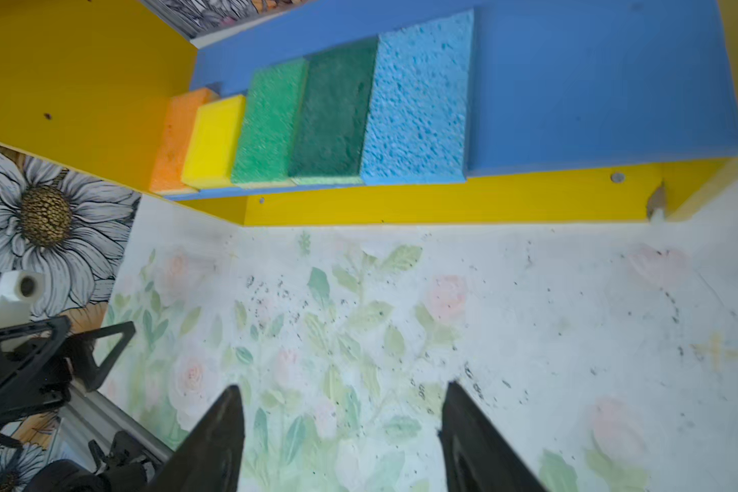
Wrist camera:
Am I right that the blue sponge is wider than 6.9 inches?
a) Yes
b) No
b

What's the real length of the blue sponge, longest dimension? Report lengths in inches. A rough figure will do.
5 inches

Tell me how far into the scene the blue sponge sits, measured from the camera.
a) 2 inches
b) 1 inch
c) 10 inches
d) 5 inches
c

